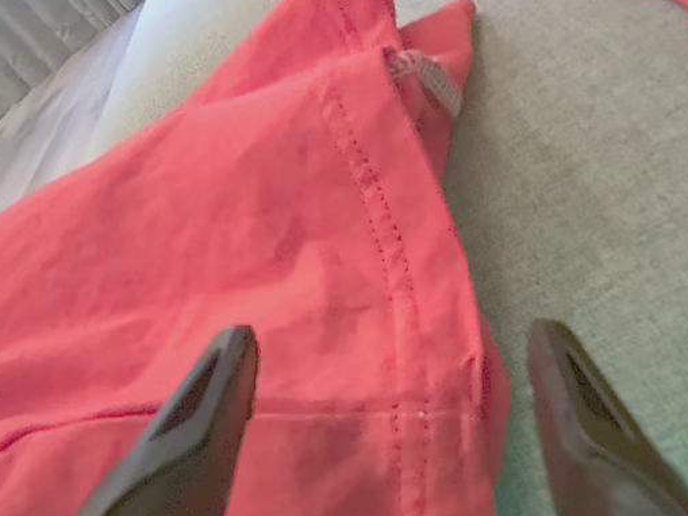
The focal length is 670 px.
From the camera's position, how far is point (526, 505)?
0.364ft

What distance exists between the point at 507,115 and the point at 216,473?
0.435ft

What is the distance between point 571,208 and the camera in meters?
0.147

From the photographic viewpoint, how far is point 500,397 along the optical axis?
0.402 feet

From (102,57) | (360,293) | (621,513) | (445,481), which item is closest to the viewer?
(621,513)

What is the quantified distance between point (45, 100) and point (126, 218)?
11.092 feet

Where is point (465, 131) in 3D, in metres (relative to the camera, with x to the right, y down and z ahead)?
(0.035, -0.036, 0.189)

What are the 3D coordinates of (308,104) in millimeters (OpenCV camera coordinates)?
(-8, -34, 150)

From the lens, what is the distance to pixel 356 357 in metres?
0.124

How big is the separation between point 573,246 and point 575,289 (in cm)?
1.2

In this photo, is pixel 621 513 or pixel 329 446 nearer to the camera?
pixel 621 513

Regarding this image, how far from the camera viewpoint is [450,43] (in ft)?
0.692

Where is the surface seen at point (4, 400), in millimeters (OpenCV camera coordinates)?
(-89, 37, 176)

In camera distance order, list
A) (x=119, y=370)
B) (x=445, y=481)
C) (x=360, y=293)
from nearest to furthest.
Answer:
1. (x=445, y=481)
2. (x=360, y=293)
3. (x=119, y=370)

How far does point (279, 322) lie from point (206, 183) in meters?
0.045

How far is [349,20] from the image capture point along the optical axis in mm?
198

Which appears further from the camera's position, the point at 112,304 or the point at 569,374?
the point at 112,304

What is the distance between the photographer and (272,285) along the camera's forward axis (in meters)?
0.149

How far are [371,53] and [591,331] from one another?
0.077m

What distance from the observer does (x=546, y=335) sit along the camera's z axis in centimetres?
9.7

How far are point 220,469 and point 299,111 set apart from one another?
0.088m

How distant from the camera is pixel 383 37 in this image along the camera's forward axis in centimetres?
19.2
